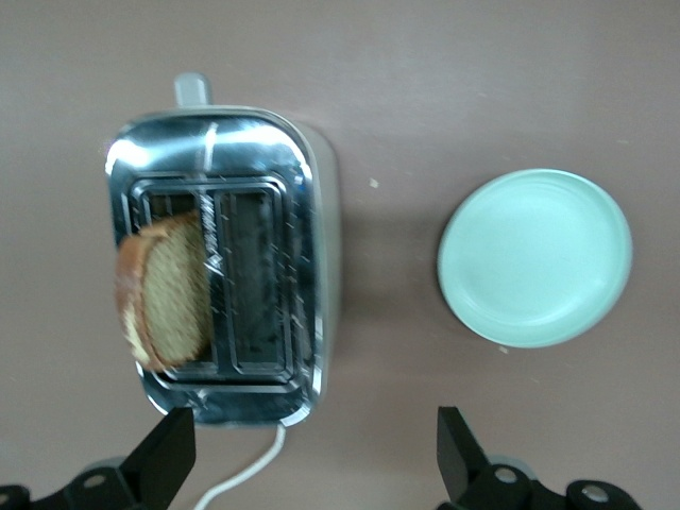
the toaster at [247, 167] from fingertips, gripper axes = Left 55 mm, then up 114 mm, then forward 123 mm
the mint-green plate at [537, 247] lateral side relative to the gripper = Right
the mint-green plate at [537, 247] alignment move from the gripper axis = Right 225 mm, then up 50 mm
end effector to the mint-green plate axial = 298 mm
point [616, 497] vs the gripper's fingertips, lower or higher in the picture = Lower
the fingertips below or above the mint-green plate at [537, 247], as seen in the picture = Below
